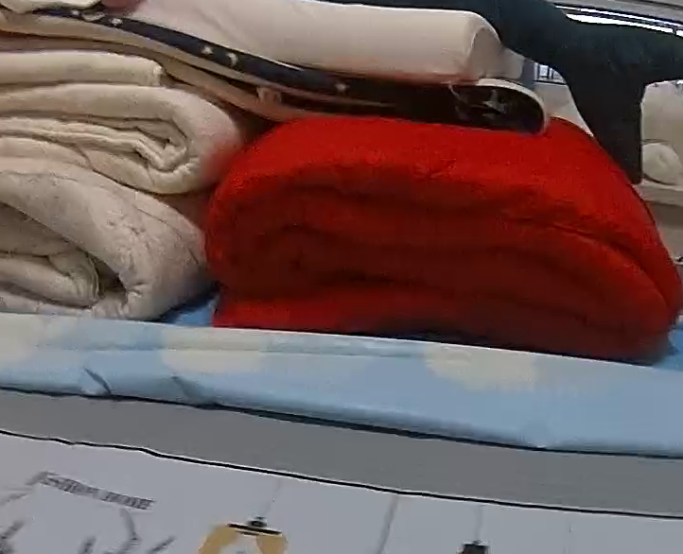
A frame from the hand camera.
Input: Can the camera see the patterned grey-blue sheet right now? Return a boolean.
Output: True
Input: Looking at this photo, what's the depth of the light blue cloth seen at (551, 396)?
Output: 67.4 centimeters.
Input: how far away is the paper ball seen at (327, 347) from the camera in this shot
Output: This image doesn't seem to have a paper ball in it.
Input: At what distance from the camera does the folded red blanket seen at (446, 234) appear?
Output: 77.4 centimeters.
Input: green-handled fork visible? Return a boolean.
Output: False
